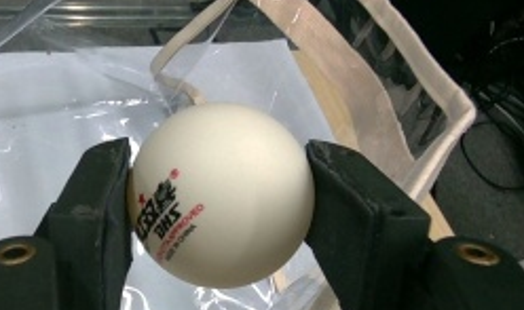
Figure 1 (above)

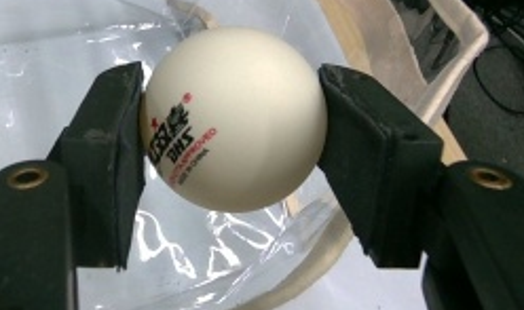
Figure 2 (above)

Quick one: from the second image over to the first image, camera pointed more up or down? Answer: up
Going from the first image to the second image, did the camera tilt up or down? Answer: down
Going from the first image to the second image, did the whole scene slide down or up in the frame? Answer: up
